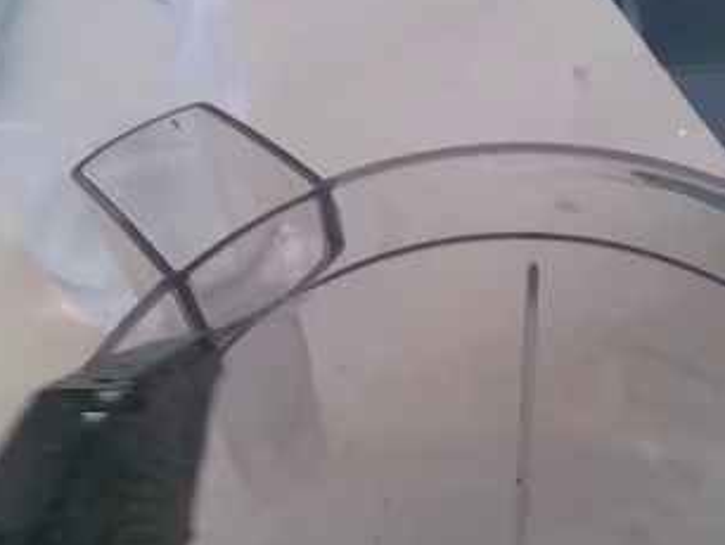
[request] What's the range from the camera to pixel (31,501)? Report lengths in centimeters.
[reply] 6.3
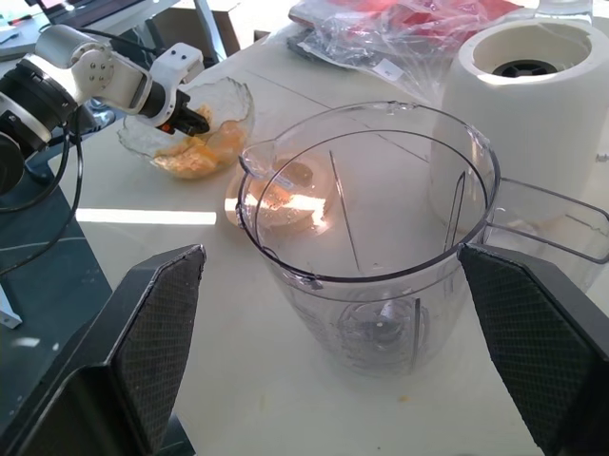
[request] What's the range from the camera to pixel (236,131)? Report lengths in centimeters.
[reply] 48.8
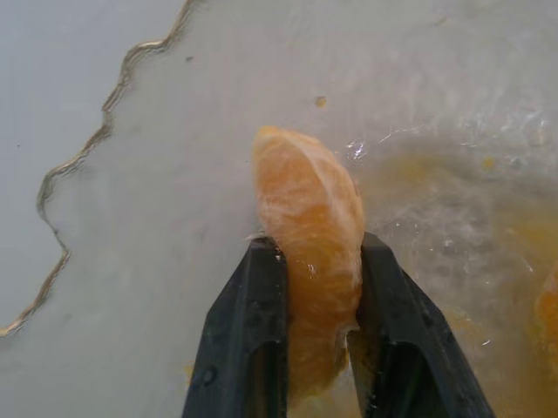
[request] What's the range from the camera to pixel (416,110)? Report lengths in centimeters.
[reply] 11.2
